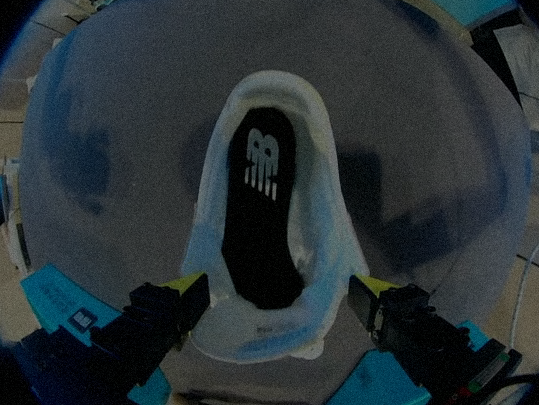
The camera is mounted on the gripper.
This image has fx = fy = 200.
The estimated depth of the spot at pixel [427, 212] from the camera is 20.6 centimeters.
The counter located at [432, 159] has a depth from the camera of 19.3 centimeters.
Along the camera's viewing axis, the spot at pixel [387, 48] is 16.9 centimeters out.
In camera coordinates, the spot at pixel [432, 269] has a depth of 22.0 centimeters.
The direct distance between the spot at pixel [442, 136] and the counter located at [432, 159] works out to 4.2 centimeters.
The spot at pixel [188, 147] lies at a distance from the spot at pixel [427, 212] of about 31.2 centimeters.
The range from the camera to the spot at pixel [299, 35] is 17.4 centimeters.
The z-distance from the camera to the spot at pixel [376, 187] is 20.3 centimeters.
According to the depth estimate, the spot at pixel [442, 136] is 18.7 centimeters from the camera.
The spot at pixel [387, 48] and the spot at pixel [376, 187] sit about 19.6 centimeters from each other.
